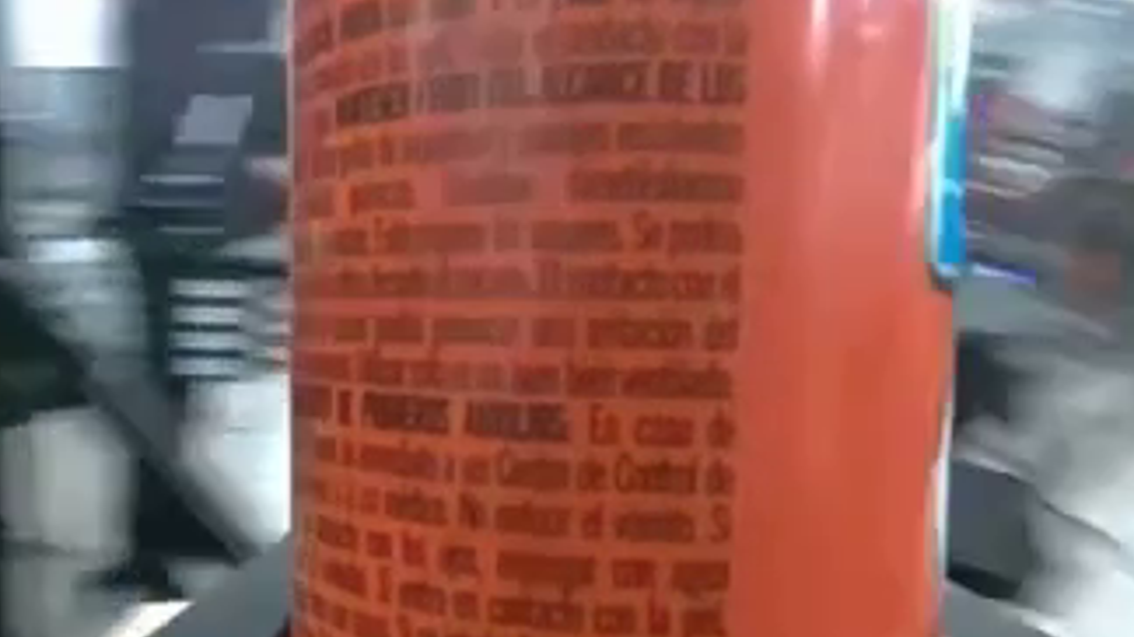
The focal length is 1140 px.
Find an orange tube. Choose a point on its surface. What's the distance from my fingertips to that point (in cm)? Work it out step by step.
Where the fingertips would meet: pixel (559, 614), depth ≈ 10.9 cm
Orange tube: pixel (631, 29), depth ≈ 6.3 cm
Ahead = object depth − fingertip depth = 6.3 − 10.9 = -4.6 cm
Right of the fingertips ≈ 0.0 cm
Down from the fingertips ≈ -4.0 cm
Straight-line distance = √(ahead² + right² + down²) = √((-4.6)² + 0.0² + (-4.0)²) = 6.1 cm
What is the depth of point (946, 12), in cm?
7.0
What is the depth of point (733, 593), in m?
0.07
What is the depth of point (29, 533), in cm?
51.2
